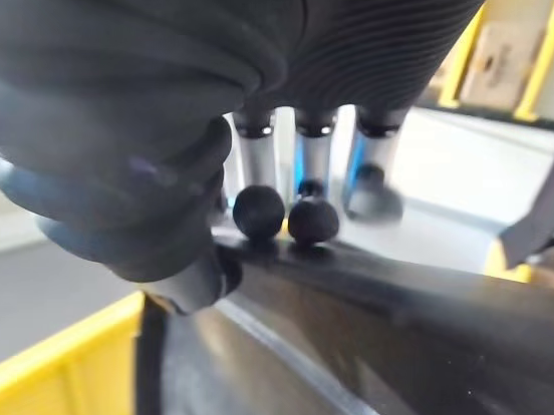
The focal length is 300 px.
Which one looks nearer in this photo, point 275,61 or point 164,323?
point 275,61

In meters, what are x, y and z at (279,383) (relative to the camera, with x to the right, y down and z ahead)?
(0.001, 0.054, 0.091)

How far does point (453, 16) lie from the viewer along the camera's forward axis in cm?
6.2

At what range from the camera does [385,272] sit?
0.076m

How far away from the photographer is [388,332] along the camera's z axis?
0.067 m

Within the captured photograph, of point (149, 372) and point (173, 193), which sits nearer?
point (173, 193)

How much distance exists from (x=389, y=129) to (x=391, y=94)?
0.024 meters

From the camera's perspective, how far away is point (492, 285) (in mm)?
67

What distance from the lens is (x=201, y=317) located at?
11.4 centimetres

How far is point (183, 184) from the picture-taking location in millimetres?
63

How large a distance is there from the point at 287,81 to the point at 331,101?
15mm

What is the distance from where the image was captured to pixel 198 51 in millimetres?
52

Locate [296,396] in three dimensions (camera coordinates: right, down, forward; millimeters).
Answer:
(6, 56, 86)

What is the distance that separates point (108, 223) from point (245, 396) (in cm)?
7.8

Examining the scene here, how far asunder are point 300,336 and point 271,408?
31 mm

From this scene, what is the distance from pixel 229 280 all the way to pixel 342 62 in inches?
2.78

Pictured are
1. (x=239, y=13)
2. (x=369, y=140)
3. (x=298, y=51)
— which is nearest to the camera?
(x=239, y=13)

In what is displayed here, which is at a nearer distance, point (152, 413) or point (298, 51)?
point (298, 51)

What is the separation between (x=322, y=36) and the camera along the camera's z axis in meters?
0.069

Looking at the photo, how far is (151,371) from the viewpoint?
133mm

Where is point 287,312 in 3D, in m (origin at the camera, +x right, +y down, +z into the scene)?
(0.003, 0.030, 0.086)

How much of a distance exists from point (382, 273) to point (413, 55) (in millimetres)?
51

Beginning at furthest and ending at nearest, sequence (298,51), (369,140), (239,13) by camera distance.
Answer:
(369,140) → (298,51) → (239,13)
